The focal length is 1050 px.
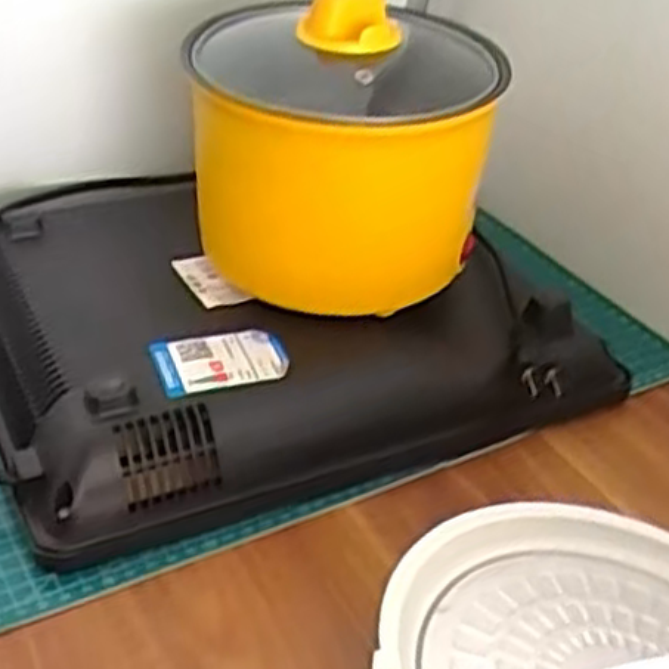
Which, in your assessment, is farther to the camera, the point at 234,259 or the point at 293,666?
the point at 234,259

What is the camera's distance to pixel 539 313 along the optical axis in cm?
57.5

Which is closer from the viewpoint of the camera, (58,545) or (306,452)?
(58,545)

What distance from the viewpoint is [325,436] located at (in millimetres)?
544

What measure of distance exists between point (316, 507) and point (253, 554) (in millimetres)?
43

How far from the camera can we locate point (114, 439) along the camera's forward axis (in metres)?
0.49

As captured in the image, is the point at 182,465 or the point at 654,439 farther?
the point at 654,439

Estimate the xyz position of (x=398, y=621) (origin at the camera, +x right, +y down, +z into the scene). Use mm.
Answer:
(25, 113, 416)

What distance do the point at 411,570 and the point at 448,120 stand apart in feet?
0.70

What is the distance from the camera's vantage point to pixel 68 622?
0.46 m

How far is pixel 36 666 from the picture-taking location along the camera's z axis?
43.9 cm

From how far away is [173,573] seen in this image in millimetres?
485

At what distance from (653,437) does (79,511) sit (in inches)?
13.04

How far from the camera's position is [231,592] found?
18.75 inches

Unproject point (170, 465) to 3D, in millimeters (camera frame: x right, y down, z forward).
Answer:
(-79, 63, 506)

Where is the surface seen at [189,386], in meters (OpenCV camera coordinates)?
(-0.071, 0.025, 0.510)

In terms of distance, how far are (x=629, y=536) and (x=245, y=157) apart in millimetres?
267

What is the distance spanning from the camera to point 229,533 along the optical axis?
0.50 meters

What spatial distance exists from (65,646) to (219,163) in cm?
26.2

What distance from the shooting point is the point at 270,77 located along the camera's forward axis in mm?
606

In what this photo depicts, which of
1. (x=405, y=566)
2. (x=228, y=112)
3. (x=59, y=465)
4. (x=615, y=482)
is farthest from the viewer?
(x=615, y=482)

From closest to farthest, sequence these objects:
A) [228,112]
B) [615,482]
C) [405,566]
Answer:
[405,566]
[228,112]
[615,482]

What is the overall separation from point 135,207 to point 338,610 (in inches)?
12.01
